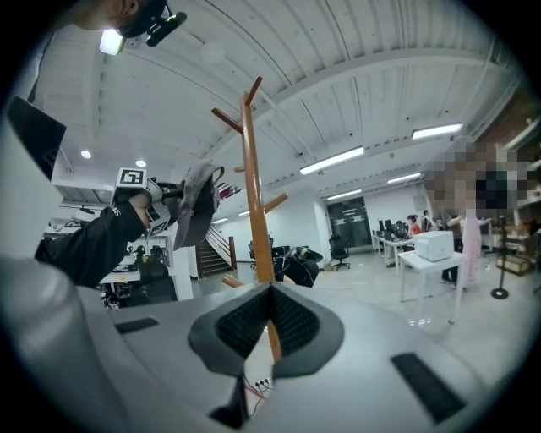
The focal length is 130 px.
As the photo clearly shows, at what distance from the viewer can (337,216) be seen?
4.785 meters

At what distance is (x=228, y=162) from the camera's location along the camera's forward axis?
93.49 inches

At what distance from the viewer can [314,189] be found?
4.259 m

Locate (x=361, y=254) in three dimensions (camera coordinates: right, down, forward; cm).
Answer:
(360.6, 144.4, 441.5)

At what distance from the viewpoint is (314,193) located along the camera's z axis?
4.198 m

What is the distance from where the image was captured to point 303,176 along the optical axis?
3.133 meters

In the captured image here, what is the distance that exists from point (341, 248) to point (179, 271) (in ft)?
13.396

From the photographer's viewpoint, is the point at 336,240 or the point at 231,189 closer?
the point at 336,240

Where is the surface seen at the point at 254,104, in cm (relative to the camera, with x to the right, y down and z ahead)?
(-20.6, -140.2, 125.9)

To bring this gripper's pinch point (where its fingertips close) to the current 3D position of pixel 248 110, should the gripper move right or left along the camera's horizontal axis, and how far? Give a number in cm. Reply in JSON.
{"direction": "left", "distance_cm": 5.8}

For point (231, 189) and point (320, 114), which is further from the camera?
point (231, 189)

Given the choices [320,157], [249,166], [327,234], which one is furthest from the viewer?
[327,234]

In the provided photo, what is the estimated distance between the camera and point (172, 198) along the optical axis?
0.288 metres

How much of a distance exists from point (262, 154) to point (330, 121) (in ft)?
4.303

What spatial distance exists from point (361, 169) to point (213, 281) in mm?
5288

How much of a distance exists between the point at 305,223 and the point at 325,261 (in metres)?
1.420

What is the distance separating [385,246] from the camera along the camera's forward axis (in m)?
2.780

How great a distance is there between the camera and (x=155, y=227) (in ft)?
0.676

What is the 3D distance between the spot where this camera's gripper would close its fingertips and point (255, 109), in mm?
1889

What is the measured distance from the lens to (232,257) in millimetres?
4480

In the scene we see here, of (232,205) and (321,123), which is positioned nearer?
(321,123)

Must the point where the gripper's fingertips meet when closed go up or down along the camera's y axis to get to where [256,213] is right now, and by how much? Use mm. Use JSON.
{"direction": "up", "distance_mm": 62}

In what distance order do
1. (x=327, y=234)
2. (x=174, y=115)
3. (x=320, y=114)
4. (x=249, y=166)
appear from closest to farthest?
(x=249, y=166) → (x=174, y=115) → (x=320, y=114) → (x=327, y=234)

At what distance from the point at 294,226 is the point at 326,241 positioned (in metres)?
1.274

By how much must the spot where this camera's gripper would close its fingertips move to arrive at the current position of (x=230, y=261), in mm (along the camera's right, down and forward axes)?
(-1530, 1572, 4395)

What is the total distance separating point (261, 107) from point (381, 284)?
141.01 inches

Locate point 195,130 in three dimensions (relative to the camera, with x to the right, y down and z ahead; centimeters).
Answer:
(-108.3, -125.2, 145.5)
